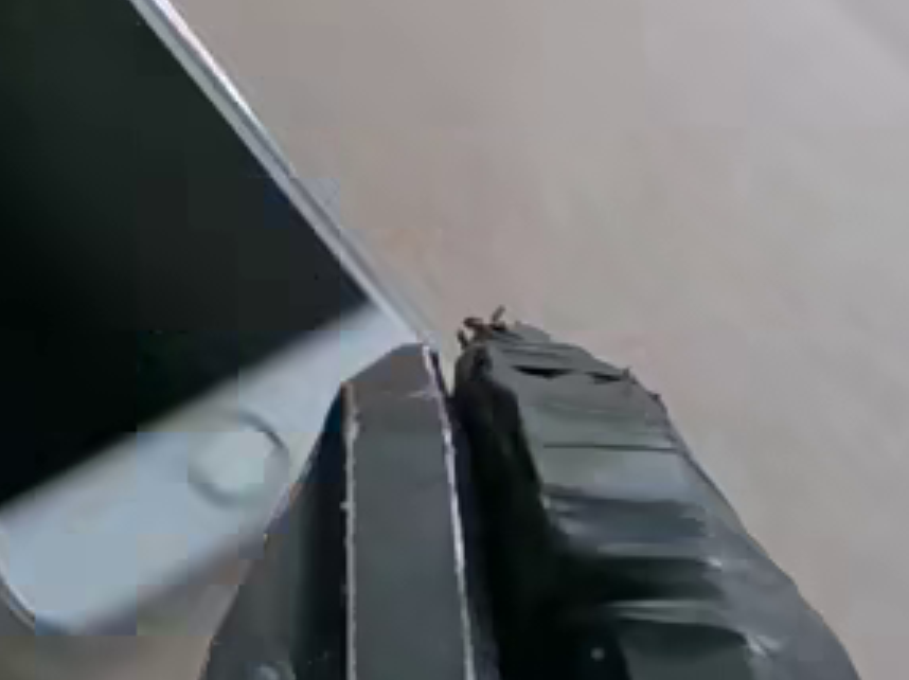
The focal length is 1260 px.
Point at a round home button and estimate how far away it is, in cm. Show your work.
Pixel: (236, 462)
Opposite edges: (192, 462), (284, 462)
Apparent span = 284 - 192 = 92 px
True span ≈ 1.1 cm
Distance = focal length × true span / apparent span = 1260 × 1.1 / 92 = 15.1 cm
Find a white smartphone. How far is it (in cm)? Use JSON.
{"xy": [103, 382], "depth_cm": 15.1}
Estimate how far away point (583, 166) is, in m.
0.182
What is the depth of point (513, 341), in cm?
9.1
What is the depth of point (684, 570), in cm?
6.6
